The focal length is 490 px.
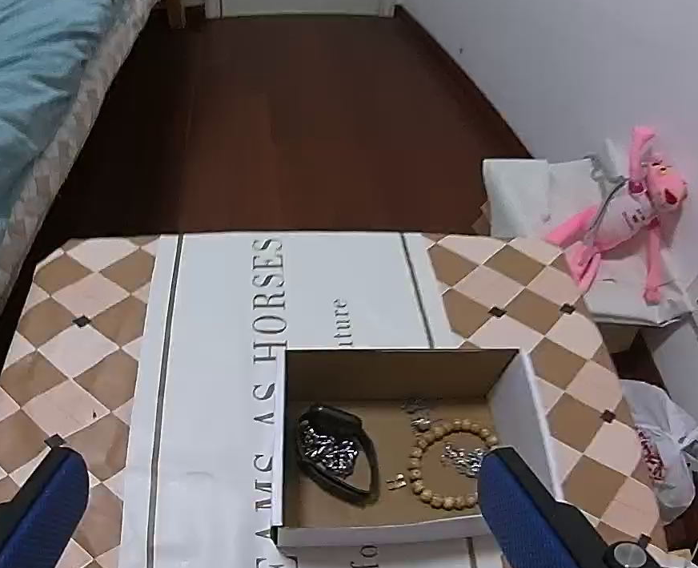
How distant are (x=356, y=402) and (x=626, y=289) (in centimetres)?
73.9

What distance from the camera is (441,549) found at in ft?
1.013

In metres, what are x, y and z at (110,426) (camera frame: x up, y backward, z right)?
(-0.110, -0.335, -0.182)

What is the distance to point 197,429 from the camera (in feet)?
1.138

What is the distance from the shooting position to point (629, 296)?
854 millimetres

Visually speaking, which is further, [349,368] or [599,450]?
[599,450]

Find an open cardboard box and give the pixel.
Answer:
(521,407)

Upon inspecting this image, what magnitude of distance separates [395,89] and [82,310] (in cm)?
153.7

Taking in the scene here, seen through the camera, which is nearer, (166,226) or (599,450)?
(599,450)

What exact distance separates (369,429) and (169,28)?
2.255 m

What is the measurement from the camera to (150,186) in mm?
1201

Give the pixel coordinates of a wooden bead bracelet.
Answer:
(445, 461)

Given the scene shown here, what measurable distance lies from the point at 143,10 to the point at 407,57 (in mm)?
1165

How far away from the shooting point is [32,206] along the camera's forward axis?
1.703 feet

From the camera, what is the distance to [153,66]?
5.544ft

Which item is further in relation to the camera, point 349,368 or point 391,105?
point 391,105

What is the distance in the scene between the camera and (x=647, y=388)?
79.3 centimetres

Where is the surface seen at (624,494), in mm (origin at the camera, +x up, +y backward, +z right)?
(-172, -345, 242)

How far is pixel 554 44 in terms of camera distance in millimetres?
1133

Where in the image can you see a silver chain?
[334,457]
